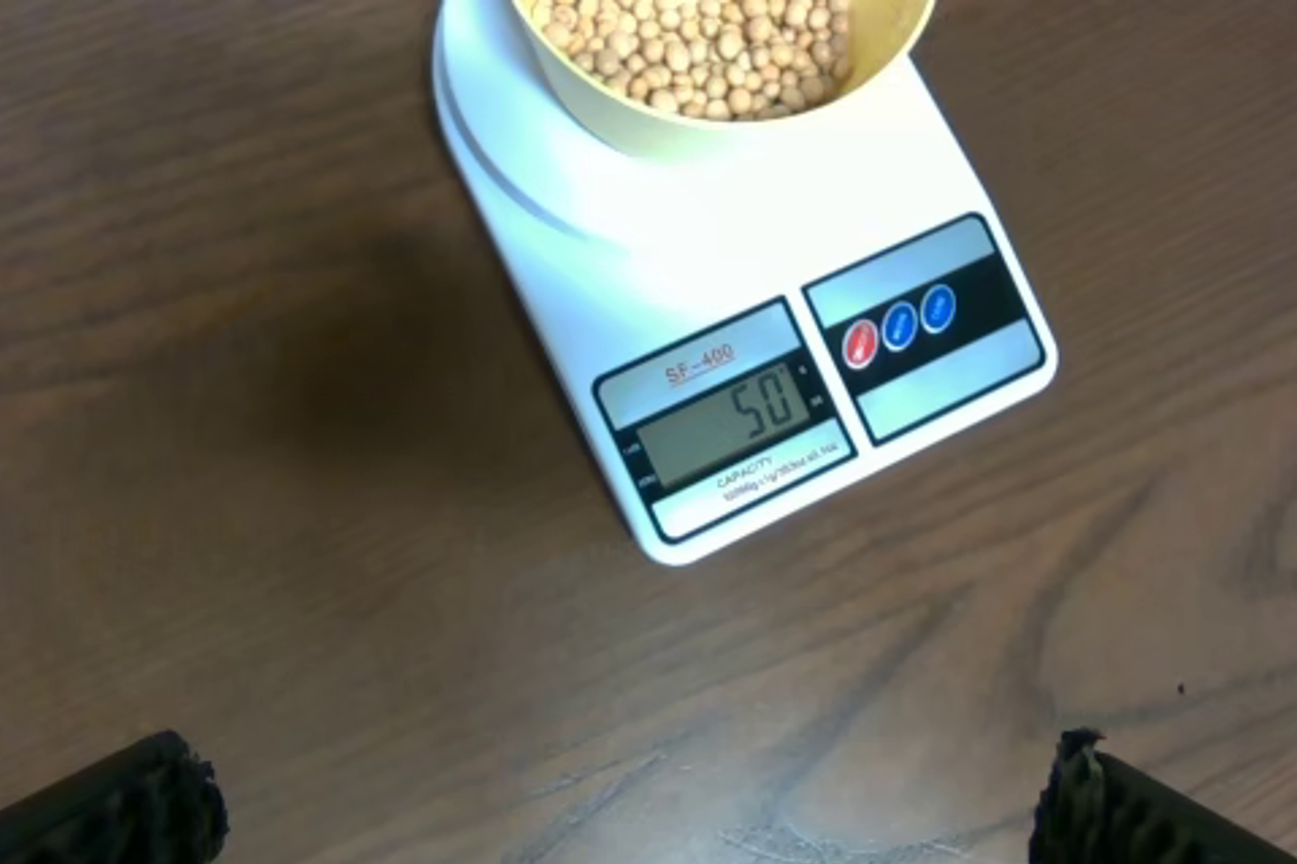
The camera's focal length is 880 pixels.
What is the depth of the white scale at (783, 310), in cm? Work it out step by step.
Real span ~ 15.0 cm
Opposite edges: (525, 302), (936, 107)
Span in the image = sqrt((936 - 525)**2 + (302 - 107)**2) = 455 px
Distance from the camera = focal length * real span / span in the image = 880 * 15.0 / 455 = 29.0 cm
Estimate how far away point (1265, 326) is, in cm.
31.1
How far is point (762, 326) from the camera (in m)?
0.27
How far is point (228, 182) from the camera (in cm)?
28.9
